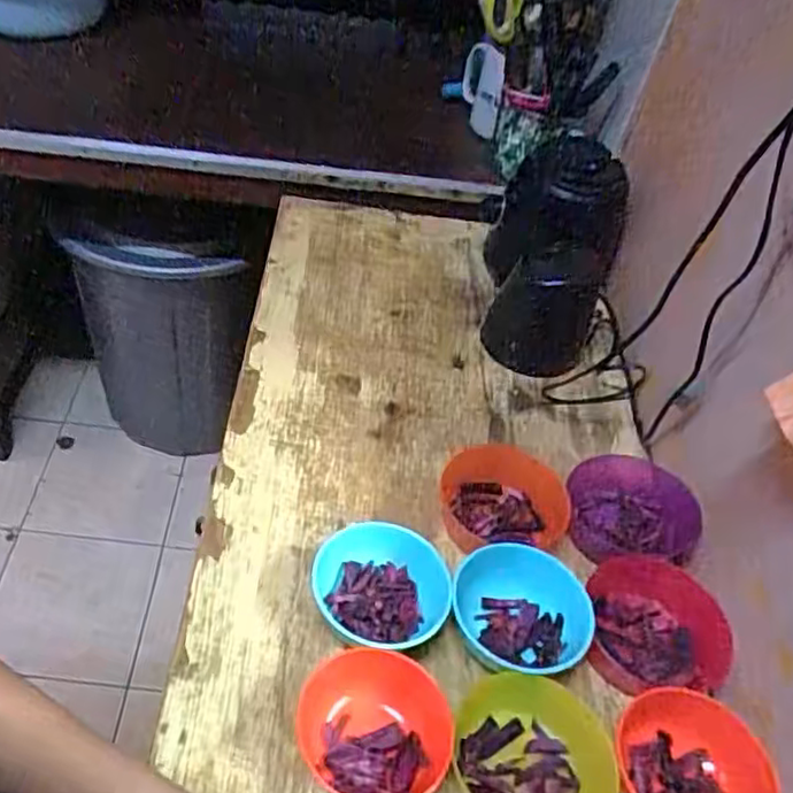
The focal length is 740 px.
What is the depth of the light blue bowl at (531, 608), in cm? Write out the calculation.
Edges: (451, 606), (593, 606)
True span ≈ 11.5 cm
Span in pixels = 593 − 451 = 142 px
Distance from the camera = focal length × true span / span in pixels = 740 × 11.5 / 142 = 59.9 cm
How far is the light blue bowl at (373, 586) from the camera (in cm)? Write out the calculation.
Edges: (310, 586), (452, 586)
True span ≈ 11.7 cm
Span in pixels = 452 − 310 = 142 px
Distance from the camera = focal length × true span / span in pixels = 740 × 11.7 / 142 = 61.0 cm
